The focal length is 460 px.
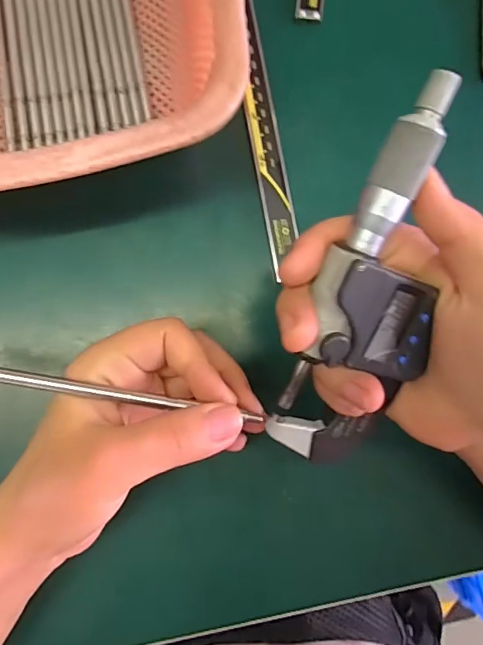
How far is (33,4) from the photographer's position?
0.812 ft

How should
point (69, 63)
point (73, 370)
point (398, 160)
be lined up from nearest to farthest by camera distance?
point (398, 160) → point (73, 370) → point (69, 63)

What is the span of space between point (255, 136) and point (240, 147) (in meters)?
0.010

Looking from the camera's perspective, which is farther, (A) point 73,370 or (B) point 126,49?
(B) point 126,49

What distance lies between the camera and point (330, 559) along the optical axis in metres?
0.269

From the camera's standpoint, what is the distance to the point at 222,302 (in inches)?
10.03

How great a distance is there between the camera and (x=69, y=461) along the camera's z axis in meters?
0.171

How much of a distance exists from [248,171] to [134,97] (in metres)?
0.076

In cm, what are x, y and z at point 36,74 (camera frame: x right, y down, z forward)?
(-11.6, -14.0, 24.5)

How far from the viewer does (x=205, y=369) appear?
7.65 inches

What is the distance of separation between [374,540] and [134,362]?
17.2 centimetres

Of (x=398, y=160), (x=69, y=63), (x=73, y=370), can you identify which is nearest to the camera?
(x=398, y=160)

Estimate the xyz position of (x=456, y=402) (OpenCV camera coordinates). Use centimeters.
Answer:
(8.4, 3.0, 18.7)

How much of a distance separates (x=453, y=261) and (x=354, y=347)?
0.049 meters

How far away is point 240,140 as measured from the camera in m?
0.257

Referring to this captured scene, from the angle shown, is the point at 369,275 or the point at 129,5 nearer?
the point at 369,275

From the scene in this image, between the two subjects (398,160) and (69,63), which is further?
(69,63)

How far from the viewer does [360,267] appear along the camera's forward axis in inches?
6.56

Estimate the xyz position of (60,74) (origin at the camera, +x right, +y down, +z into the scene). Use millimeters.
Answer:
(-103, -141, 246)

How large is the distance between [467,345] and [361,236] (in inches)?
2.18

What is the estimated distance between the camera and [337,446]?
21.2 centimetres

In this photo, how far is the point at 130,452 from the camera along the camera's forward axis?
170 mm

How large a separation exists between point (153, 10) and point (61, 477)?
25.3cm
